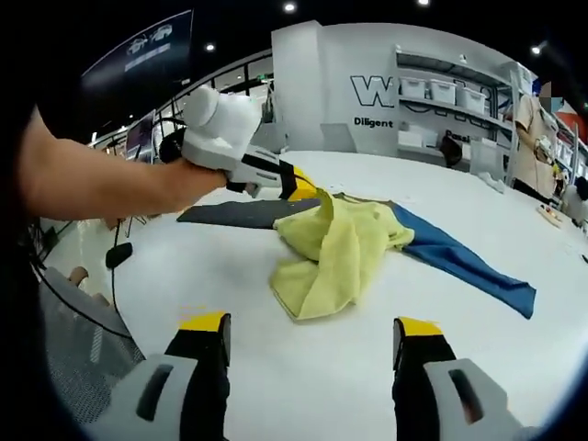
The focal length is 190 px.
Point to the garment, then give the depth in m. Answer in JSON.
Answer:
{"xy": [335, 243], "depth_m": 0.261}

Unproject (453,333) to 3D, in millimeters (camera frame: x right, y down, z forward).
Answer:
(182, 127, 162)

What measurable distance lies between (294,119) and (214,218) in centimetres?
239.1

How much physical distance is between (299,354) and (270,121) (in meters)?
2.72

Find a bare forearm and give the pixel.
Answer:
(101, 179)

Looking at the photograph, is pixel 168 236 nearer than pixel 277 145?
Yes

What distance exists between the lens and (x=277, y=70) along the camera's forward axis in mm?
1997

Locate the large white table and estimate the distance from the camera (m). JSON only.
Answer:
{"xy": [276, 367], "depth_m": 0.163}

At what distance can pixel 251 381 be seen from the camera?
0.15 meters

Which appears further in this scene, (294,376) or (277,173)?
(277,173)

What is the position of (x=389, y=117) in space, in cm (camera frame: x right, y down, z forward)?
(109.6, -149.5, 206.6)

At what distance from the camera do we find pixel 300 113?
2.25m

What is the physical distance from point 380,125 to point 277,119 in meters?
1.39

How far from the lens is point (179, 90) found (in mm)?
3274

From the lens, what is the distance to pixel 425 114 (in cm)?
180.8

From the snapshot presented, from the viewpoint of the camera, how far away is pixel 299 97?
214.2 centimetres

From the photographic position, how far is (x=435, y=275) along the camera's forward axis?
24.9cm

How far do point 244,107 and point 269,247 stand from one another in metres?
0.24

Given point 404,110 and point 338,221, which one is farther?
point 404,110

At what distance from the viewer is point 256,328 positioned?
206 mm
